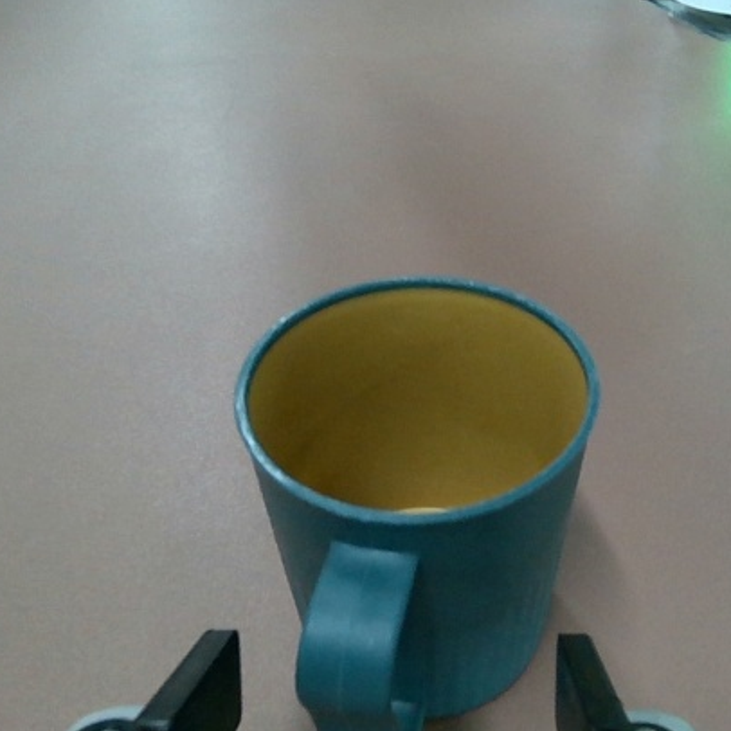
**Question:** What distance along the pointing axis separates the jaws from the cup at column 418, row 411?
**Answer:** Roughly 4.6cm.

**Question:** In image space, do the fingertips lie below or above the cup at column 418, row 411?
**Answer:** Below.

